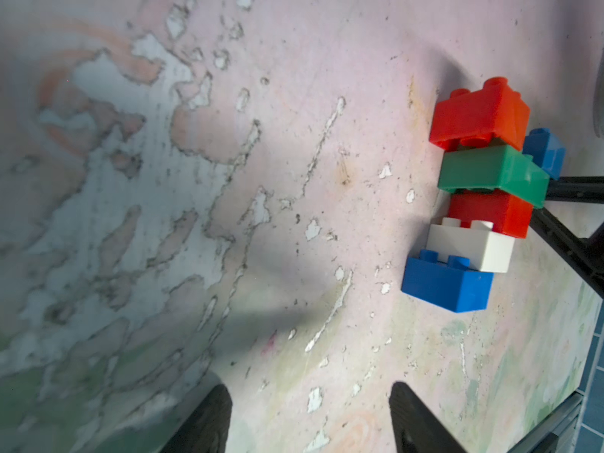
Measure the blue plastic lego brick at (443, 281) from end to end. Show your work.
Physical size ~ 4.5 cm
Endpoints: (404, 273), (489, 291)
Apparent size = sqrt((489 - 404)**2 + (291 - 273)**2) = 87 px
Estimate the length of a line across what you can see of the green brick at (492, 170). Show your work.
Physical size ~ 6.1 cm
Endpoints: (442, 162), (548, 180)
Apparent size = sqrt((548 - 442)**2 + (180 - 162)**2) = 108 px
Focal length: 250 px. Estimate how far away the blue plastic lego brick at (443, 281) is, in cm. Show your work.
Distance from the camera = focal length * physical size / apparent size = 250 * 4.5 / 87 = 12.9 cm
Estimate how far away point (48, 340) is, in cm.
6.7
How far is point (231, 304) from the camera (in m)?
0.092
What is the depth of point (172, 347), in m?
0.084
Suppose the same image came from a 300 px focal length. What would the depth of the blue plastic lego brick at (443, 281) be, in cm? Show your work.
Distance from the camera = focal length * physical size / apparent size = 300 * 4.5 / 87 = 15.5 cm
